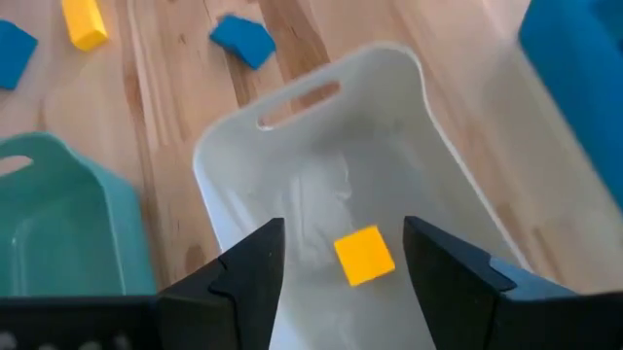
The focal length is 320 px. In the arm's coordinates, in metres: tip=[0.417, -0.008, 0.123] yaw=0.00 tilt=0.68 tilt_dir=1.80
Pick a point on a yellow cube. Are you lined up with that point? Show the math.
Yellow cube: at (365, 255)
Where the gripper would land, going straight down: (361, 250)
Gap right in the picture ~ 0.002 m
Gap up in the picture ~ -0.003 m
Picture right, in the arm's axes = (cos(yaw), sin(yaw)) = (cos(0.00), sin(0.00)) = (1.000, 0.000)
Picture up, in the arm's axes = (-sin(yaw), cos(yaw)) = (0.000, 1.000)
Move = gap right * picture right + gap up * picture up = 0.002 * (1.000, 0.000) + (-0.003) * (0.000, 1.000) = (0.002, -0.003) m
Target = tip + move = (0.417, -0.008) + (0.002, -0.003) = (0.419, -0.011) m
Length of the move = sqrt(0.002**2 + (-0.003)**2) = 0.004 m
Lined up (within 0.02 m)? 0.004 < 0.02, so yes
